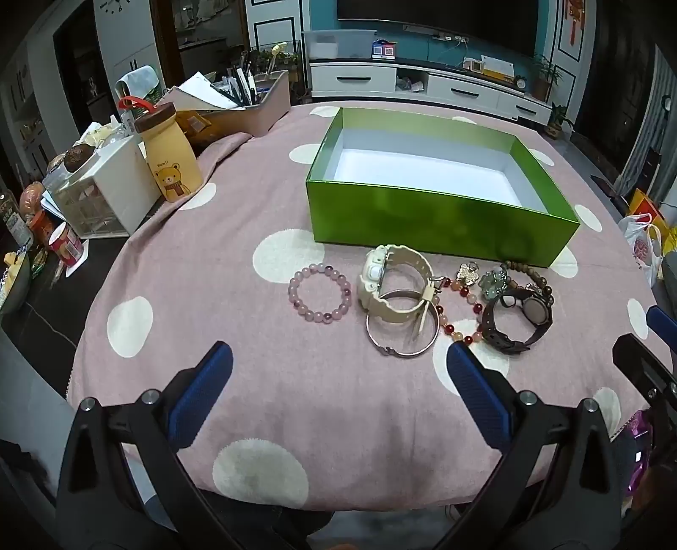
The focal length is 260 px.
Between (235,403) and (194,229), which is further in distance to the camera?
(194,229)

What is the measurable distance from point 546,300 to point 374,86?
72.88 inches

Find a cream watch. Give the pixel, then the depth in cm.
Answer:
(392, 281), 22.9 cm

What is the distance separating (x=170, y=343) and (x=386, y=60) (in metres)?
1.985

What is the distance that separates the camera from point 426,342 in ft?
0.635

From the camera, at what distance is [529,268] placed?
227 mm

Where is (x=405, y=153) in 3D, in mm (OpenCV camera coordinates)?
(103, -176, 363)

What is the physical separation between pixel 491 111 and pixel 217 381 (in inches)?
90.02

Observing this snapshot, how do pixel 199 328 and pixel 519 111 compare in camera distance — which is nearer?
pixel 199 328

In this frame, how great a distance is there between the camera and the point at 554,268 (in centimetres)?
23.0

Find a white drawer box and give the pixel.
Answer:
[106,190]

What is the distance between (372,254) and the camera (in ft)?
0.648

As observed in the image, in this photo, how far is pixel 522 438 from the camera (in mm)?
46

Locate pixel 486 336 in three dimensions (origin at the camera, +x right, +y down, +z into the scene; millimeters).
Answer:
(121, 56, 183)

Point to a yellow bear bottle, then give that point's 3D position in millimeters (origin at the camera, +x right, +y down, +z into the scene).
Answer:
(169, 156), at (-227, -150, 272)

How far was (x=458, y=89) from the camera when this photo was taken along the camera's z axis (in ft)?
4.673

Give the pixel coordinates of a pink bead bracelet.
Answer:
(320,293)

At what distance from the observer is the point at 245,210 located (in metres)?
0.296

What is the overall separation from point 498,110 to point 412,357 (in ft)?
7.255

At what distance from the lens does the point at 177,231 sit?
280mm

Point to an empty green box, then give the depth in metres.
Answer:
(440, 211), 0.203 metres

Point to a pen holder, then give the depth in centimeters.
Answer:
(265, 104), 40.2 centimeters
